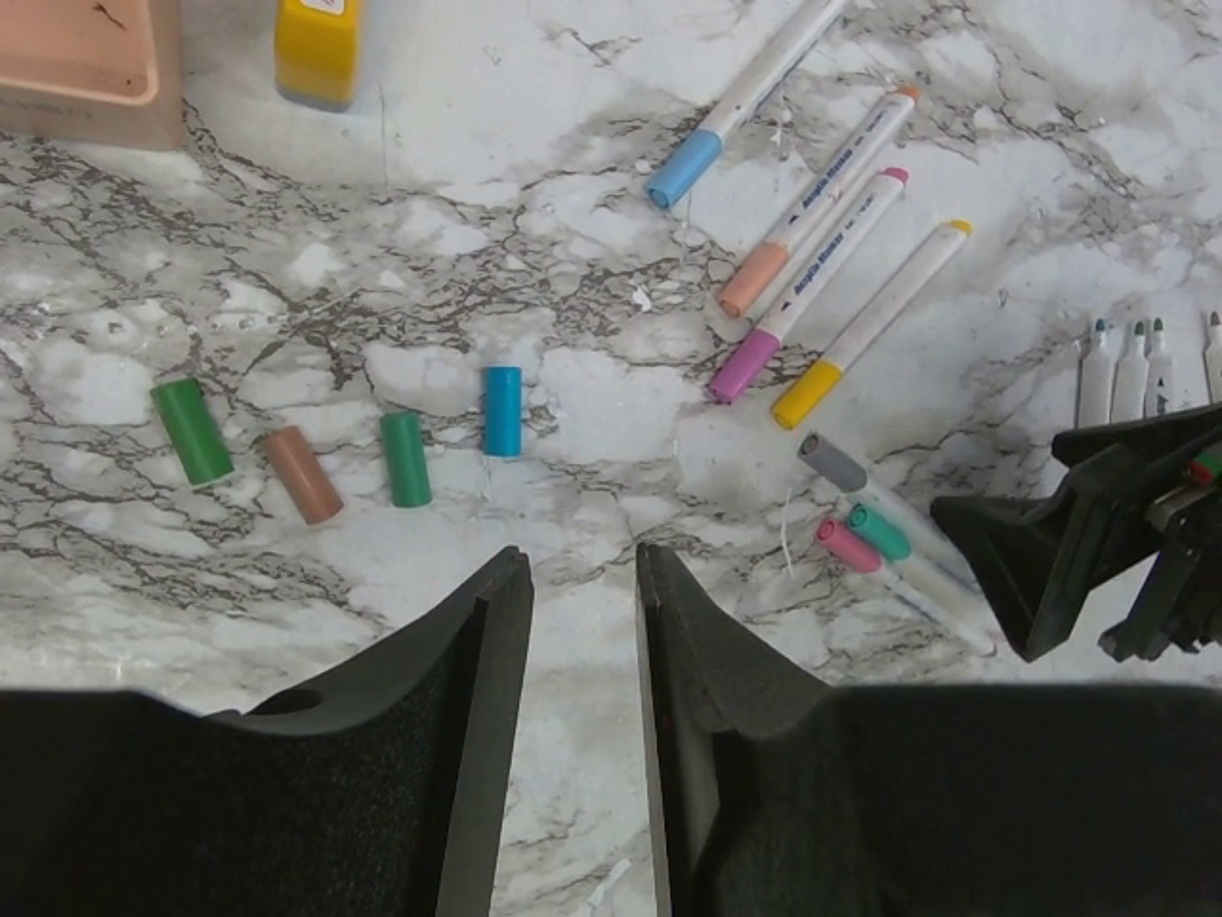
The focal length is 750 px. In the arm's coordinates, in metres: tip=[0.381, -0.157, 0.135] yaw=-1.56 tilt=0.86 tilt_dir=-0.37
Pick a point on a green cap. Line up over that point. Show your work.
Green cap: pixel (193, 430)
Going straight down, the gripper lands at: (457, 492)
Offset right in the picture ≈ -0.079 m
Offset up in the picture ≈ 0.023 m
Picture right, in the arm's axes = (cos(yaw), sin(yaw)) = (cos(-1.56), sin(-1.56)) = (0.011, -1.000)
Picture up, in the arm's axes = (-sin(yaw), cos(yaw)) = (1.000, 0.011)
Move = offset right · picture right + offset up · picture up = -0.079 · (0.011, -1.000) + 0.023 · (1.000, 0.011) = (0.022, 0.079) m
Target = tip + move = (0.381, -0.157) + (0.022, 0.079) = (0.403, -0.078) m
Distance to move = √(0.022² + 0.079²) = 0.082 m
Already lined up (within 0.02 m)? 0.082 ≥ 0.02, so no
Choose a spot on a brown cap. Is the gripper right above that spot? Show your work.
Brown cap: pixel (294, 463)
Going straight down, the gripper lands at: (457, 492)
Offset right in the picture ≈ -0.052 m
Offset up in the picture ≈ 0.013 m
Picture right, in the arm's axes = (cos(yaw), sin(yaw)) = (cos(-1.56), sin(-1.56)) = (0.011, -1.000)
Picture up, in the arm's axes = (-sin(yaw), cos(yaw)) = (1.000, 0.011)
Move = offset right · picture right + offset up · picture up = -0.052 · (0.011, -1.000) + 0.013 · (1.000, 0.011) = (0.012, 0.052) m
Target = tip + move = (0.381, -0.157) + (0.012, 0.052) = (0.393, -0.105) m
Distance to move = √(0.012² + 0.052²) = 0.053 m
Lined up (within 0.02 m)? 0.053 ≥ 0.02, so no
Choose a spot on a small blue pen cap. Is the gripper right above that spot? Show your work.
Small blue pen cap: pixel (697, 151)
Going straight down, the gripper lands at: (457, 492)
Offset right in the picture ≈ 0.084 m
Offset up in the picture ≈ 0.119 m
Picture right, in the arm's axes = (cos(yaw), sin(yaw)) = (cos(-1.56), sin(-1.56)) = (0.011, -1.000)
Picture up, in the arm's axes = (-sin(yaw), cos(yaw)) = (1.000, 0.011)
Move = offset right · picture right + offset up · picture up = 0.084 · (0.011, -1.000) + 0.119 · (1.000, 0.011) = (0.120, -0.083) m
Target = tip + move = (0.381, -0.157) + (0.120, -0.083) = (0.501, -0.240) m
Distance to move = √(0.120² + (-0.083)²) = 0.146 m
Lined up (within 0.02 m)? 0.146 ≥ 0.02, so no
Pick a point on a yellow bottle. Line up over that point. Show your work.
Yellow bottle: pixel (316, 29)
Going straight down, the gripper lands at: (457, 492)
Offset right in the picture ≈ -0.044 m
Offset up in the picture ≈ 0.123 m
Picture right, in the arm's axes = (cos(yaw), sin(yaw)) = (cos(-1.56), sin(-1.56)) = (0.011, -1.000)
Picture up, in the arm's axes = (-sin(yaw), cos(yaw)) = (1.000, 0.011)
Move = offset right · picture right + offset up · picture up = -0.044 · (0.011, -1.000) + 0.123 · (1.000, 0.011) = (0.123, 0.045) m
Target = tip + move = (0.381, -0.157) + (0.123, 0.045) = (0.504, -0.112) m
Distance to move = √(0.123² + 0.045²) = 0.131 m
Already lined up (within 0.02 m)? 0.131 ≥ 0.02, so no
